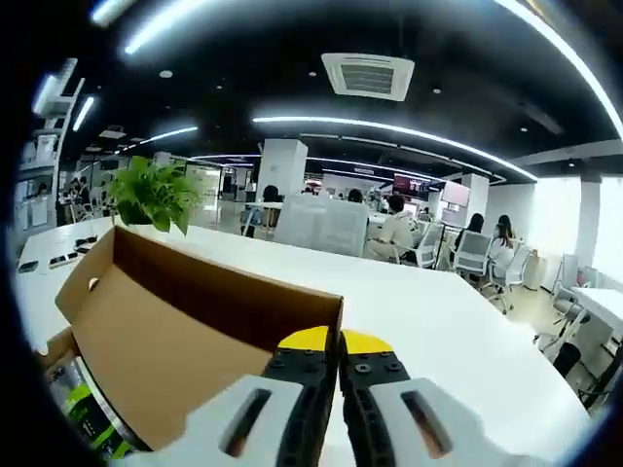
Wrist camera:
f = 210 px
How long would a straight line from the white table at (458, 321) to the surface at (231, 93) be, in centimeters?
370.3
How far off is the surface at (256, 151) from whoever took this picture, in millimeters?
4696
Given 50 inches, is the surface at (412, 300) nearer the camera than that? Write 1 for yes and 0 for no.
1
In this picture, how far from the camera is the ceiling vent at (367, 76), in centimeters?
172.9
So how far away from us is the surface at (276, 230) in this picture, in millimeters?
1038
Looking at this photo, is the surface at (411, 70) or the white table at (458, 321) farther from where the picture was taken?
surface at (411, 70)
